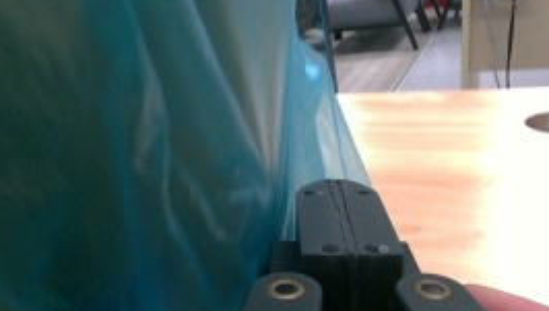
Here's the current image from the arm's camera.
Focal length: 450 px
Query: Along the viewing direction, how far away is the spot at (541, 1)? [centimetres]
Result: About 131.0 centimetres.
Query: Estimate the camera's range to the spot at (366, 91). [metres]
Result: That's 2.508 metres.
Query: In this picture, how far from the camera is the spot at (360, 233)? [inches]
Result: It's roughly 3.4 inches from the lens.
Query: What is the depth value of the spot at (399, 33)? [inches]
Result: It's roughly 141.5 inches from the lens.
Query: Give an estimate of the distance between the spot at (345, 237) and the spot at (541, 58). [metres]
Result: Close to 1.549 metres.
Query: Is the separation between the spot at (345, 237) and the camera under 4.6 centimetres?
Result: No.
